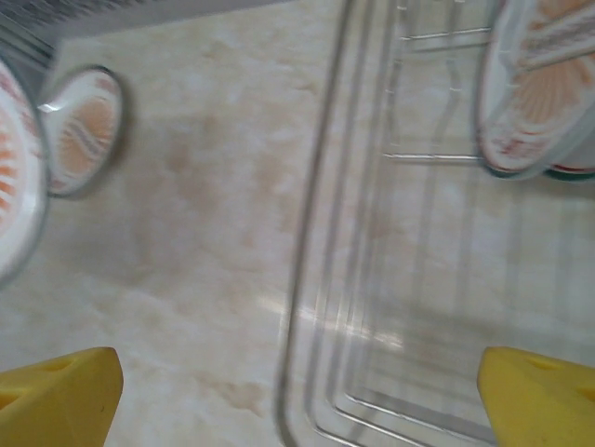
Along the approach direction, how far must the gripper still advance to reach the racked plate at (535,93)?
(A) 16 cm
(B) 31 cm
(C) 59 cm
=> A
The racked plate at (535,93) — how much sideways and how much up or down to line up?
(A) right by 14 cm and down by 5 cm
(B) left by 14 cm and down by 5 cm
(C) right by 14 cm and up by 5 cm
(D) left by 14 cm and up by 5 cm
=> C
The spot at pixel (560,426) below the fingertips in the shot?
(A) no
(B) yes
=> B
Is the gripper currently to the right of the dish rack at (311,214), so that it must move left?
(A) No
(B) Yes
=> A
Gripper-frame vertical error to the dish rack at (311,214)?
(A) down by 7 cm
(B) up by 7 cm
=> A
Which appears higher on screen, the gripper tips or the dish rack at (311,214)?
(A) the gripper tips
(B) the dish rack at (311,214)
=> B
